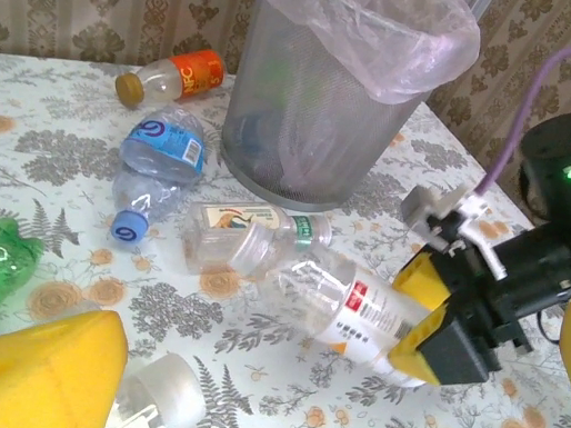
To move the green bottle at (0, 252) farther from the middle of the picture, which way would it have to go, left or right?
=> left
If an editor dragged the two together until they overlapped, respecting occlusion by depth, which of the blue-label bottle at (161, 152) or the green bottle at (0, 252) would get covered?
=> the blue-label bottle
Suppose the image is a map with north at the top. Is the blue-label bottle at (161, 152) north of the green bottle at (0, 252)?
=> yes
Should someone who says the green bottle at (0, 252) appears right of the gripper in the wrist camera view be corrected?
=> yes
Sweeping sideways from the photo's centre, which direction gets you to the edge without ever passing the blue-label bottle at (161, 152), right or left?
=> right
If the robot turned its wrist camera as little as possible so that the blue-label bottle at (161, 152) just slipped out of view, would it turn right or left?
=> right
